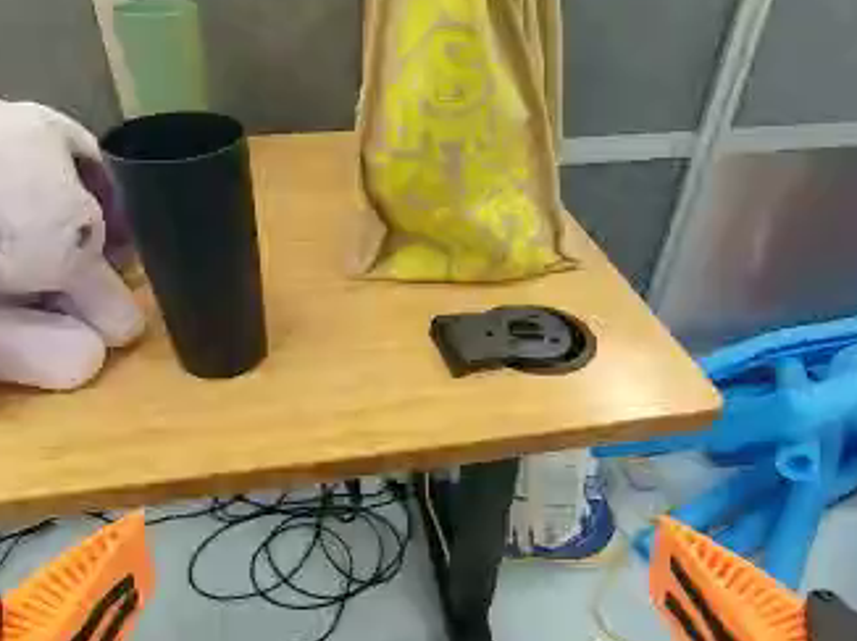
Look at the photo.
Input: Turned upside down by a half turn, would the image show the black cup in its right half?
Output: yes
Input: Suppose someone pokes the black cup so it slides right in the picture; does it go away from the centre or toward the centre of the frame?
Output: toward the centre
